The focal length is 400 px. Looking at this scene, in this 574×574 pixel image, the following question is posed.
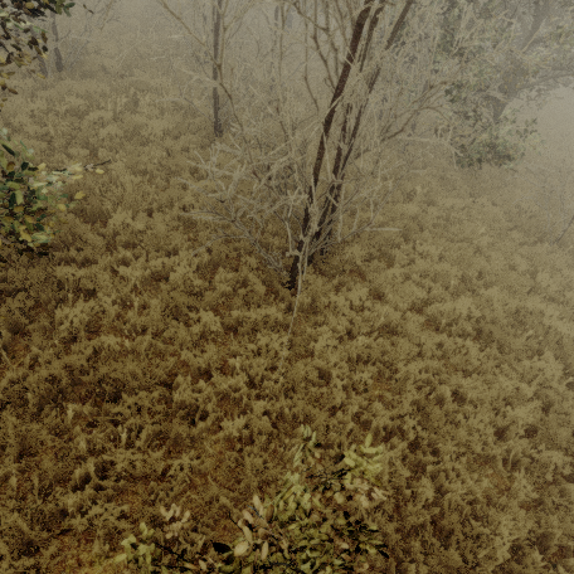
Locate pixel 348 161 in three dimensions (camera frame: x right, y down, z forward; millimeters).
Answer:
(1027, -2061, 6535)

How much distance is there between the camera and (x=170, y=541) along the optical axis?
4.62 meters

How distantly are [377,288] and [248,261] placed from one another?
2638mm

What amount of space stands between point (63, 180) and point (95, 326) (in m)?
2.20

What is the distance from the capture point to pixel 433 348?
6.79 meters

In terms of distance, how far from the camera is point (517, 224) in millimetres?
10644

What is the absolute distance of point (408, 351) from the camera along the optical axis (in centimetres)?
649

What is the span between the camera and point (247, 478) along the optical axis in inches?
196

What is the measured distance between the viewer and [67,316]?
627 centimetres

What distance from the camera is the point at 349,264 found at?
848cm

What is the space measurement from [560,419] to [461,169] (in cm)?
914

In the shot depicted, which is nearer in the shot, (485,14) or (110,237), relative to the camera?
(110,237)

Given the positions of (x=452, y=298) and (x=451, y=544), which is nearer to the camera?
(x=451, y=544)

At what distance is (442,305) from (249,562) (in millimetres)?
7229

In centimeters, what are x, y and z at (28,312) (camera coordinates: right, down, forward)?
(-383, 38, 655)

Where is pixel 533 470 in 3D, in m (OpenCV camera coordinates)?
(3.65, 2.71, 5.60)

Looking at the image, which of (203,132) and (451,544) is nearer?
(451,544)

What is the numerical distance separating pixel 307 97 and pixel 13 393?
13.6 meters

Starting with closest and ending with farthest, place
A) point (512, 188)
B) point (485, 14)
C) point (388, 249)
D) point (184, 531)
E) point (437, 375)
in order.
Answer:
point (184, 531) → point (437, 375) → point (388, 249) → point (485, 14) → point (512, 188)

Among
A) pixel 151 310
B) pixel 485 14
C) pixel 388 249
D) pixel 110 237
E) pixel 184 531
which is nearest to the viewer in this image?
pixel 184 531

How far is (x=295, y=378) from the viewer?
5.95 m

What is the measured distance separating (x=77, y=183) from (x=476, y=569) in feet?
30.5

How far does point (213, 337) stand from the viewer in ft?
22.3
